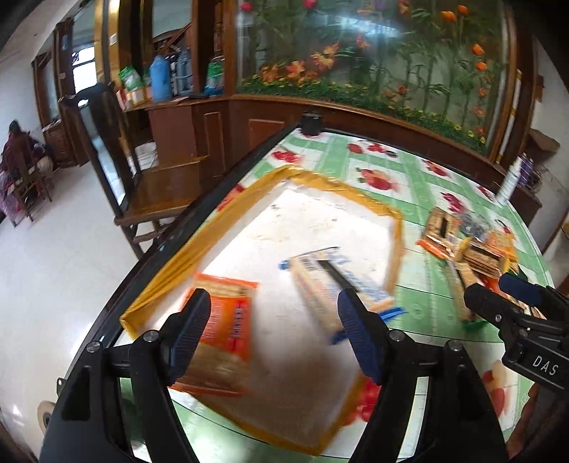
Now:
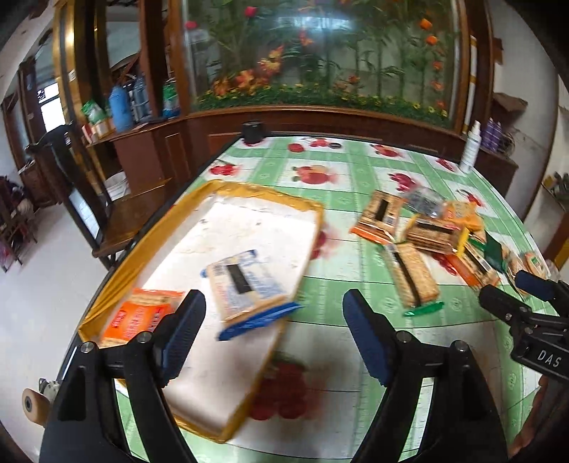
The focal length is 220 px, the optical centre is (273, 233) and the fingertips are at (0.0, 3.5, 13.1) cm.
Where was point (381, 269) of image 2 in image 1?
[443, 284]
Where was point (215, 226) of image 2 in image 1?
[288, 215]
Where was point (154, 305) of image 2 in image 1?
[230, 297]
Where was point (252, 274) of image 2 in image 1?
[351, 274]
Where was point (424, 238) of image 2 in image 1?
[478, 260]
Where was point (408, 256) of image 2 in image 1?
[466, 275]
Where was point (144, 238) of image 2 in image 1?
[211, 217]
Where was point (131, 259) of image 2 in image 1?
[197, 239]
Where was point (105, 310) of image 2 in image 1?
[157, 297]
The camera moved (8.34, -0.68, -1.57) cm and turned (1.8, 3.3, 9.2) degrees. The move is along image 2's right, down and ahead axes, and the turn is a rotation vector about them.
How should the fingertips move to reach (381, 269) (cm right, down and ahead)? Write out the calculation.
In image 1: (443, 284)
Lens distortion: too large to triangulate
Estimated depth ≈ 24.2 cm
Right of the camera ≈ 13.2 cm
Down from the camera ≈ 4.5 cm
From the fingertips = (right, down, depth) - fingertips = (13.2, 4.5, 24.2) - (0.0, 3.5, 13.1) = (13.2, 1.0, 11.1) cm
Between the fingers? no
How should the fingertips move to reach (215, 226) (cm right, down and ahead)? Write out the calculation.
In image 1: (288, 215)
Lens distortion: small
With the camera's turn undone = (288, 215) rotated by (-1.8, -3.3, -9.2) degrees = (273, 221)
Disparity in x = 273 - 215 = 58 px
Pixels from centre = 273 - 273 = 0 px
Depth = (focal length * move right - pixels from centre * move ahead) / disparity = (220 * 8.34 - 0 * (-1.57)) / 58 = (1834.8 - 0) / 58 = 1834.8 / 58 = 31.6 cm
Right of the camera ≈ -8.6 cm
Down from the camera ≈ -1.0 cm
From the fingertips = (right, down, depth) - fingertips = (-8.6, -1.0, 31.6) - (0.0, 3.5, 13.1) = (-8.6, -4.5, 18.5) cm
Between the fingers? no
